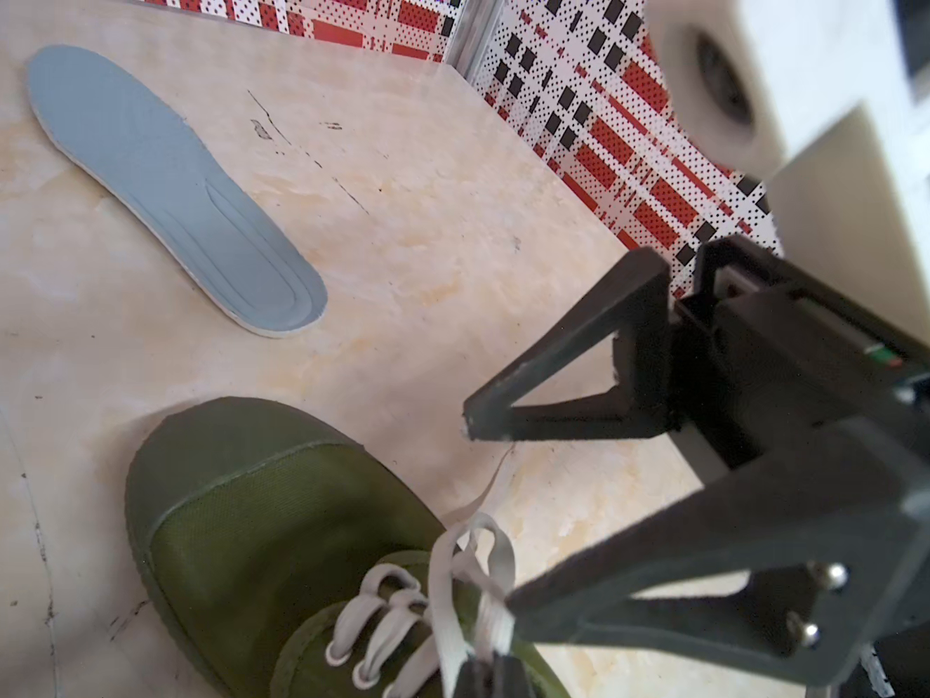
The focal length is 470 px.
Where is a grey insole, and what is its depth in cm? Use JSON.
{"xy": [104, 118], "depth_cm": 28.6}
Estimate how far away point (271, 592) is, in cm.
16.5
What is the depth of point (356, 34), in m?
0.564
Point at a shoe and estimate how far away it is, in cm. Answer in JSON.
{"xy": [281, 539], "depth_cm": 17.6}
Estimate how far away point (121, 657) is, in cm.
16.6
